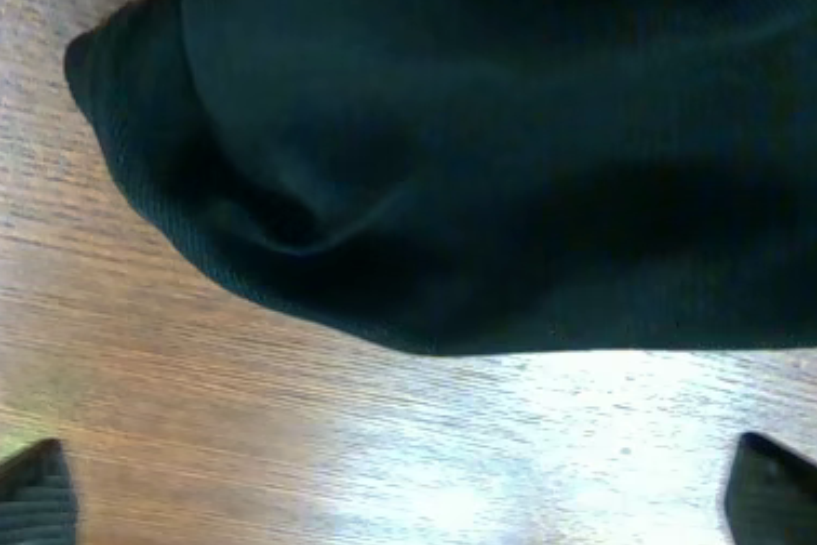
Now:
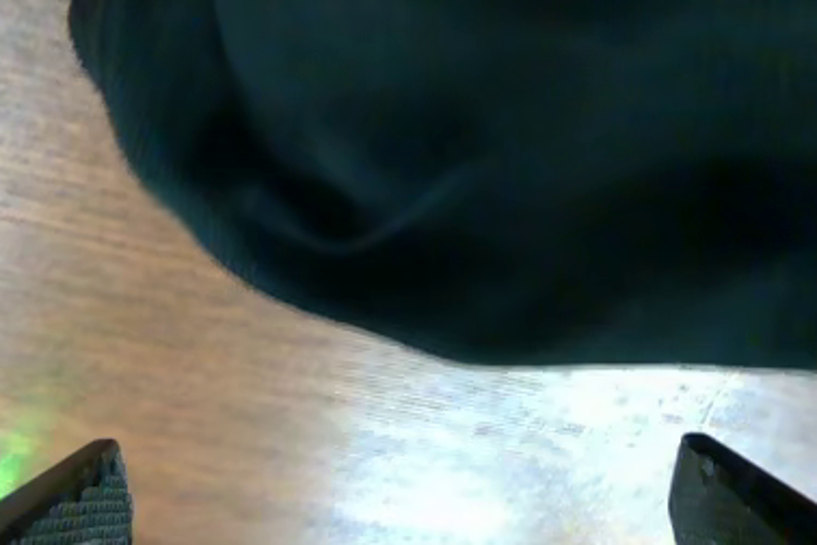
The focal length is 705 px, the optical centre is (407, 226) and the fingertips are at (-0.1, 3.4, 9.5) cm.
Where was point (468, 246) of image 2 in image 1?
[413, 246]
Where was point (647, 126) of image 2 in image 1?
[556, 138]
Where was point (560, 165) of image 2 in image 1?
[486, 174]
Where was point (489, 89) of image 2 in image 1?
[419, 111]
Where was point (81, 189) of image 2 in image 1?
[77, 209]
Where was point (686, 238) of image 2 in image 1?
[599, 234]
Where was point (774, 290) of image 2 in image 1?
[678, 276]
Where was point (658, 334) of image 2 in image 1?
[581, 318]
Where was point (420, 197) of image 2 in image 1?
[370, 207]
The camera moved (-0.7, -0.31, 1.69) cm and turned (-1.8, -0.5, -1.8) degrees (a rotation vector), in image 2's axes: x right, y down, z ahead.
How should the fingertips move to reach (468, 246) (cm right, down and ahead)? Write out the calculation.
In image 1: (413, 246)
Lens distortion: small
Corrected for the turn = (413, 246) rotated by (1.8, 0.5, 1.8) degrees = (419, 224)
Parallax in x = 419 − 468 = -49 px
Pixels from centre = 419 − 407 = 12 px
Depth = (focal length × move right − pixels from centre × move ahead) / parallax = (705 × (-0.7) − 12 × 1.69) / (-49) = (-493.5 − 20.28) / (-49) = -513.78 / (-49) = 10.5 cm
Right of the camera = (x − centre x) × depth / focal length = (468 − 407) × 10.5 / 705 = 0.9 cm
Down from the camera = (y − centre y) × depth / focal length = (246 − 226) × 10.5 / 705 = 0.3 cm
Offset = (right, down, depth) − fingertips = (0.9, 0.3, 10.5) − (-0.1, 3.4, 9.5) = (1.0, -3.1, 1.0) cm
Between the fingers? no
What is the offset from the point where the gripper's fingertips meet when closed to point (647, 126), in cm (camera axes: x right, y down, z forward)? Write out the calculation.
In image 1: (556, 138)
Lens distortion: small
Corrected for the turn = (556, 138) rotated by (1.8, 0.5, 1.8) degrees = (566, 120)
Parallax in x = 566 − 647 = -81 px
Pixels from centre = 566 − 407 = 159 px
Depth = (focal length × move right − pixels from centre × move ahead) / parallax = (705 × (-0.7) − 159 × 1.69) / (-81) = (-493.5 − 268.71) / (-81) = -762.21 / (-81) = 9.4 cm
Right of the camera = (x − centre x) × depth / focal length = (647 − 407) × 9.4 / 705 = 3.2 cm
Down from the camera = (y − centre y) × depth / focal length = (126 − 226) × 9.4 / 705 = -1.3 cm
Offset = (right, down, depth) − fingertips = (3.2, -1.3, 9.4) − (-0.1, 3.4, 9.5) = (3.3, -4.7, -0.1) cm
Between the fingers? no
